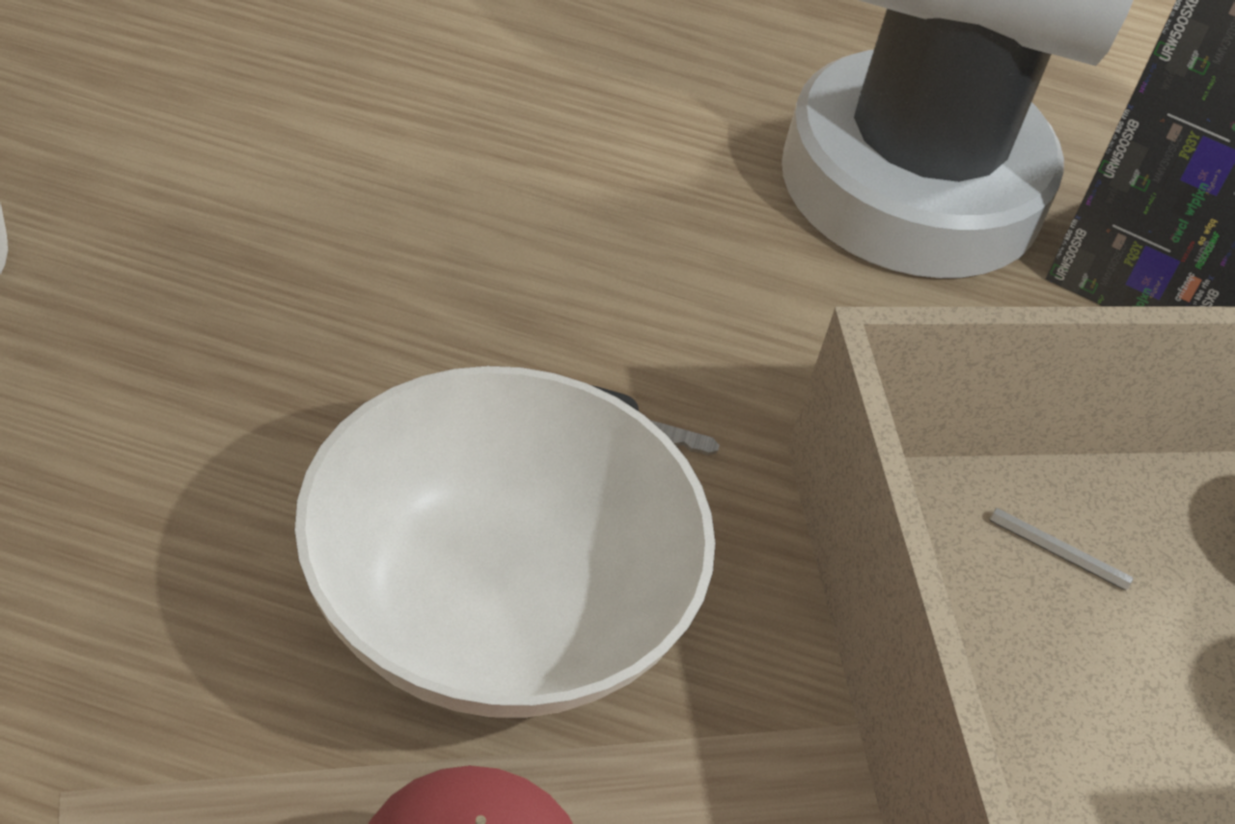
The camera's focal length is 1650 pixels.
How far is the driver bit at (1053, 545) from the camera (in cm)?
57.2
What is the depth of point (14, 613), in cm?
52.0
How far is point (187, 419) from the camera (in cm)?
58.0
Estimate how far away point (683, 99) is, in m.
0.736
